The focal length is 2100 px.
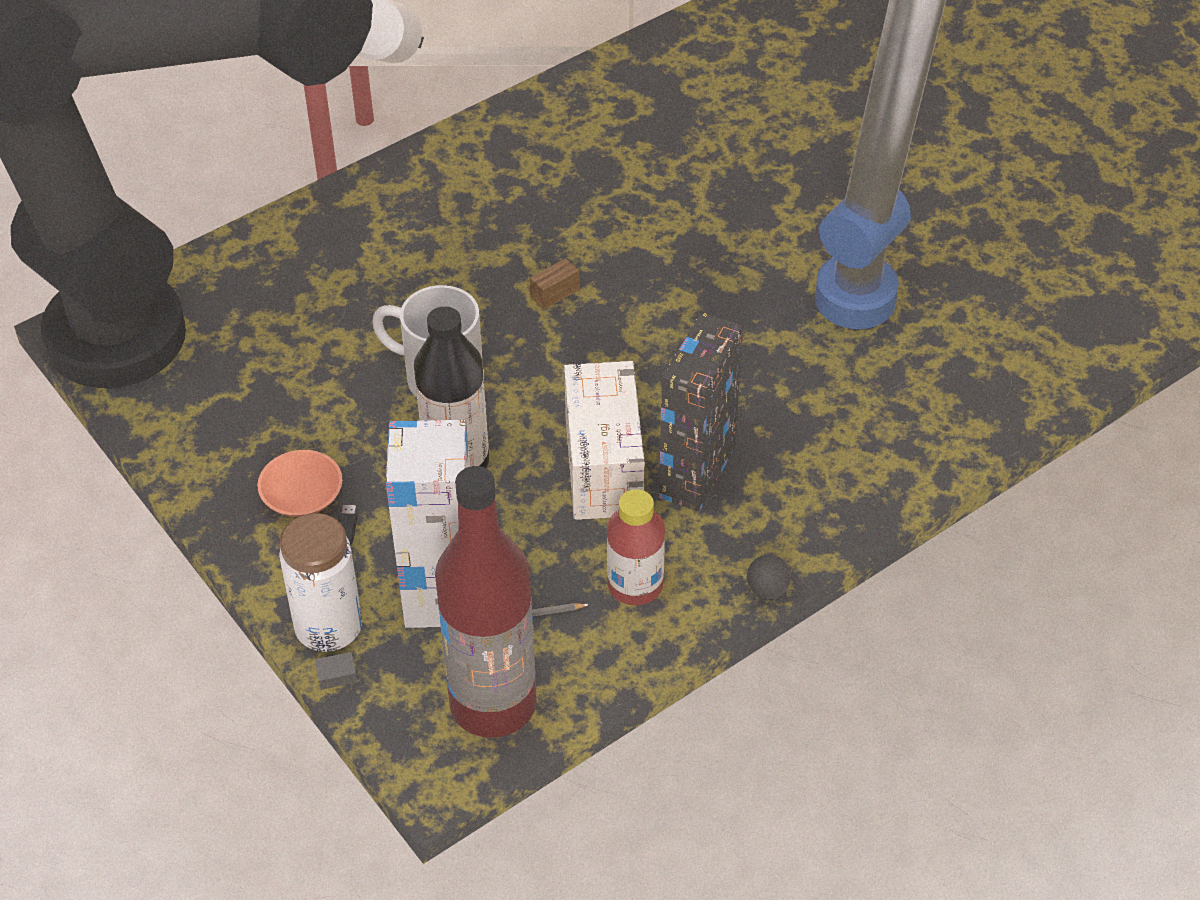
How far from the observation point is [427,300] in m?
2.032

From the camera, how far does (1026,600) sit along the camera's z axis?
2640 millimetres

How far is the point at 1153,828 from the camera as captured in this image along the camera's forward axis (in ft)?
7.969

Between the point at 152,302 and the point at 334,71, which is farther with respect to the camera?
the point at 152,302

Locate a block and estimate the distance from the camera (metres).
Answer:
(336, 670), 1.829 metres

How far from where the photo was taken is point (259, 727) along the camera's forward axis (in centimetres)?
252.6

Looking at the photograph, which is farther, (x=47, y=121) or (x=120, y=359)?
(x=120, y=359)

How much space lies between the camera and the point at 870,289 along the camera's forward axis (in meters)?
2.087

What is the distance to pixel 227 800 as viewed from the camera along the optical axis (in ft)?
8.075

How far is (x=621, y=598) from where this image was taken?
188.7 cm

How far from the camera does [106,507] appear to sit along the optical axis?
2.747 m

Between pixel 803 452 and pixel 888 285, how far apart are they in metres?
0.214

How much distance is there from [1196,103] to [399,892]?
1257 millimetres

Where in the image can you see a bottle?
(452,380)

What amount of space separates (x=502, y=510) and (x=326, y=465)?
0.566ft

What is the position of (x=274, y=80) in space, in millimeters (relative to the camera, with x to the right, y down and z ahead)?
(-512, -581, 3300)

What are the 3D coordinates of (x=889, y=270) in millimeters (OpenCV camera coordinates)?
(291, -181, 2112)

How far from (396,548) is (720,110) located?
0.772 metres

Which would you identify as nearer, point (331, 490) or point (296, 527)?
point (296, 527)
